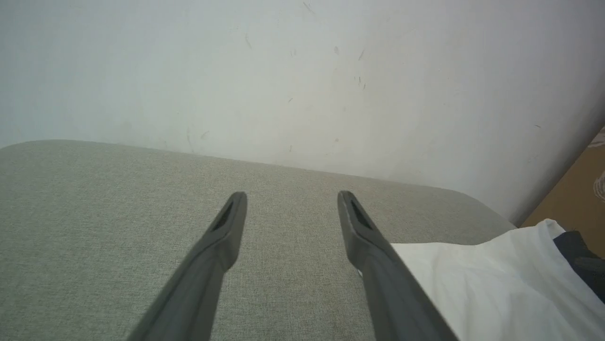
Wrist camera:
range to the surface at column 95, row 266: 212 mm.
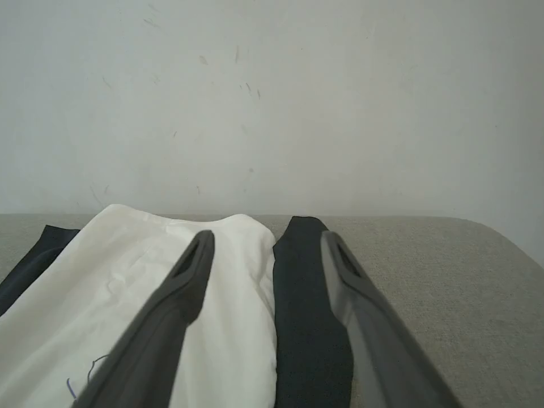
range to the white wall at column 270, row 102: 524 mm.
